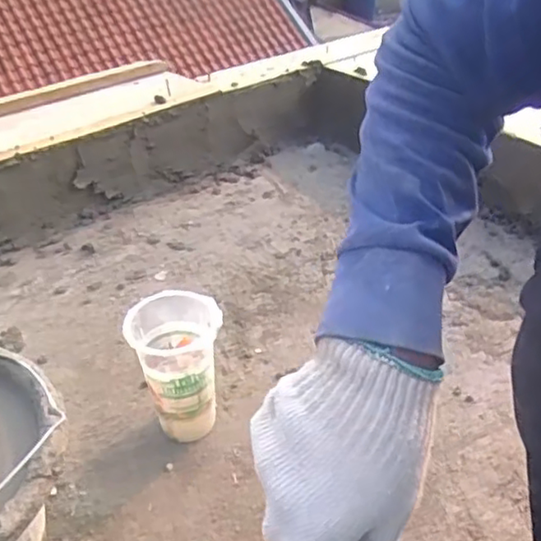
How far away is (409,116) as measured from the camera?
386mm

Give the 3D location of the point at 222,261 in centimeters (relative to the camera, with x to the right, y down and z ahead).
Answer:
(-7.1, -1.4, 94.7)

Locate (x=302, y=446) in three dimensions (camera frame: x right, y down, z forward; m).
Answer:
(0.018, 0.097, 0.354)

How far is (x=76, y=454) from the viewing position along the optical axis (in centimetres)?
67.9

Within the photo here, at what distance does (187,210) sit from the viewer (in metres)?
1.054

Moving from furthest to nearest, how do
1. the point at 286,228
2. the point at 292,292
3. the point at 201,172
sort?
1. the point at 201,172
2. the point at 286,228
3. the point at 292,292

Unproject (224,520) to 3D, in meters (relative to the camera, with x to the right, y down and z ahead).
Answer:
(-0.045, 0.244, 0.624)

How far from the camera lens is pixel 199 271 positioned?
924 millimetres

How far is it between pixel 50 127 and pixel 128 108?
0.144 m

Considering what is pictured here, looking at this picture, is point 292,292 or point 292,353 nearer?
point 292,353

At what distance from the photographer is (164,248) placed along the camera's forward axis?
0.964 meters

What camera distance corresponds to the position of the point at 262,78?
1165 mm

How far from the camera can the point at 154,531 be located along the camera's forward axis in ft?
2.010

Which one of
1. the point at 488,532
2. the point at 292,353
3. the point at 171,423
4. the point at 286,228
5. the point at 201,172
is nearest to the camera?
the point at 488,532

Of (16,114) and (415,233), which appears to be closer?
(415,233)

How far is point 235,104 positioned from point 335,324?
0.807m

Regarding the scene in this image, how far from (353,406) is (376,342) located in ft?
0.122

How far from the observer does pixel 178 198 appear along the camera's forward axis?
1.084 metres

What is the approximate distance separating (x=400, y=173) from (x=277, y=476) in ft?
0.621

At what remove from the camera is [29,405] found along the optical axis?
0.542 m

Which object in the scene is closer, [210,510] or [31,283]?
[210,510]

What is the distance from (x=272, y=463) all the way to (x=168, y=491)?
325mm

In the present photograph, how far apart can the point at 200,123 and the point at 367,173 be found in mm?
720
